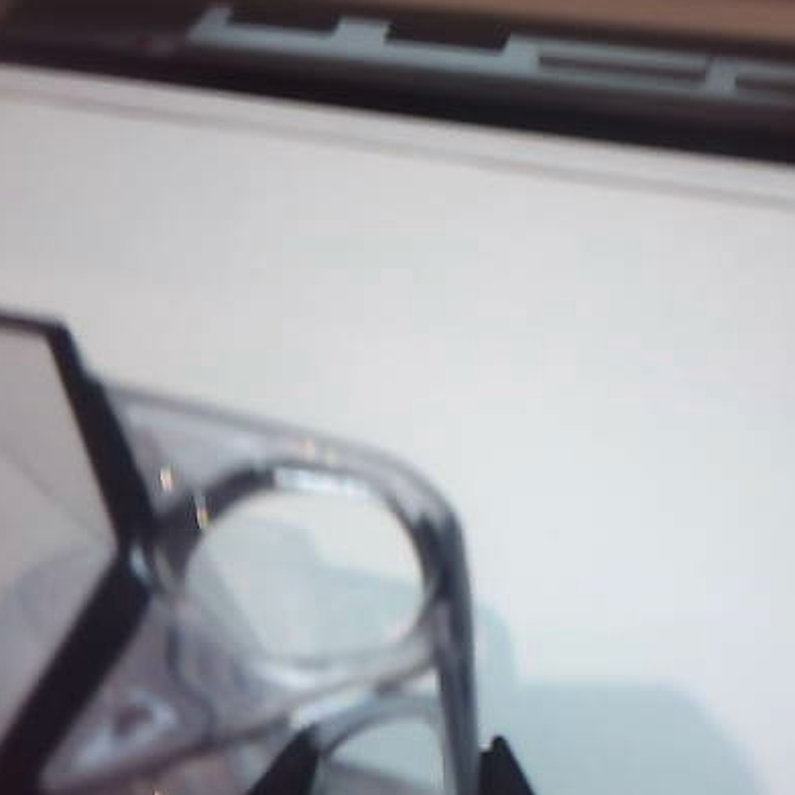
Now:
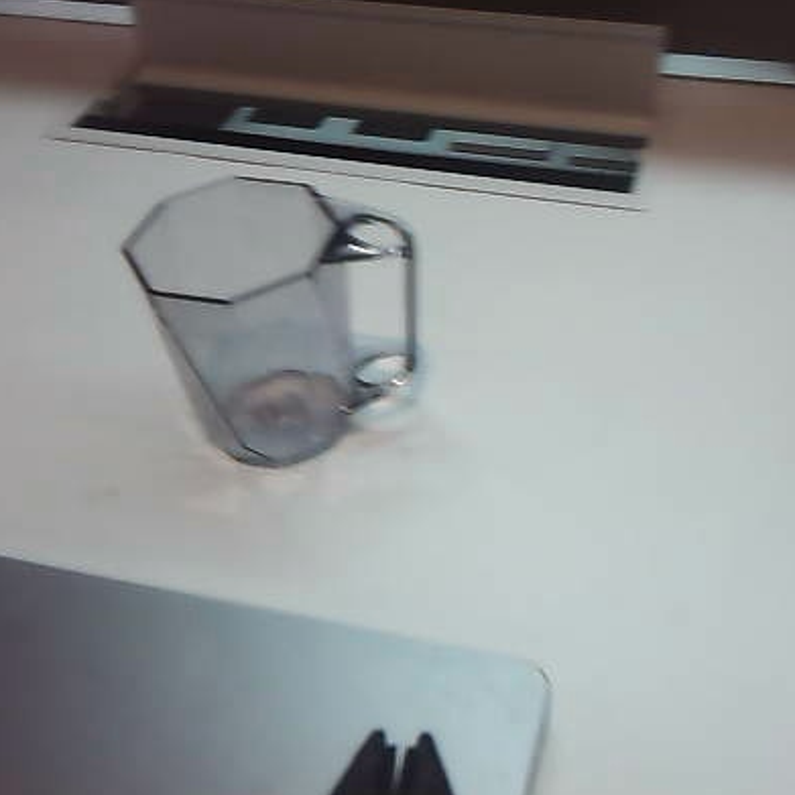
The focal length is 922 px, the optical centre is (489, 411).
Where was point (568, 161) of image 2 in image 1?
out of view
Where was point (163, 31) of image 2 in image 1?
out of view
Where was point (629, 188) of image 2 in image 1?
out of view
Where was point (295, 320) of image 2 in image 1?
out of view
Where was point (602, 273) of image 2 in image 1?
out of view
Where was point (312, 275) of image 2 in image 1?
out of view
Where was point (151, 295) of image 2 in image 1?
out of view
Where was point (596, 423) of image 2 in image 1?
out of view
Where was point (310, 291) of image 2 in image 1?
out of view
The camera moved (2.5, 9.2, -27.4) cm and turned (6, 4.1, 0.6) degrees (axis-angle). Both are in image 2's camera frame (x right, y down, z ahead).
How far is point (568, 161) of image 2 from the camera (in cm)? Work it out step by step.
In image 1: out of view, so can't triangulate
Depth ≈ 56.5 cm
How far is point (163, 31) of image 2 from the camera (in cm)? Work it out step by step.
In image 1: out of view, so can't triangulate
Depth ≈ 64.8 cm
